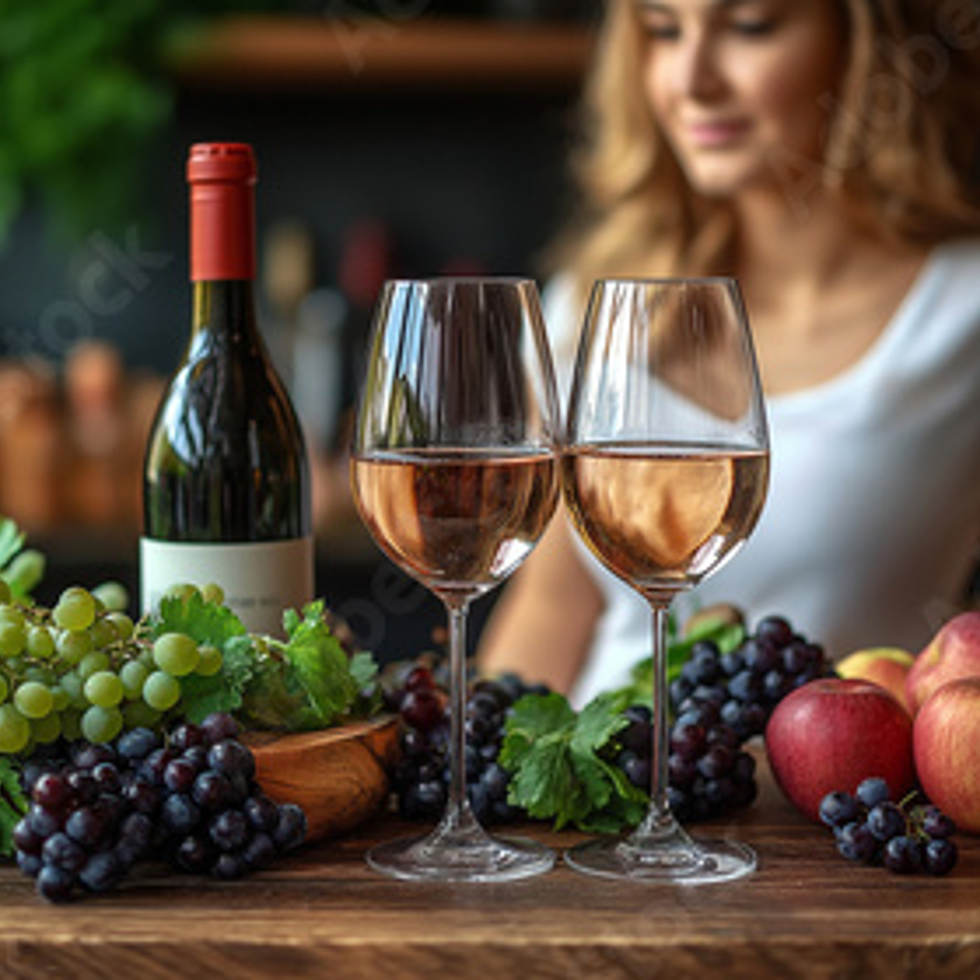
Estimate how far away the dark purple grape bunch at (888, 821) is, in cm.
70.5
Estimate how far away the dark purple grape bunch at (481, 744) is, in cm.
80.2
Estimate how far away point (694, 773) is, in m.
0.78
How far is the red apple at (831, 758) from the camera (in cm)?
77.2
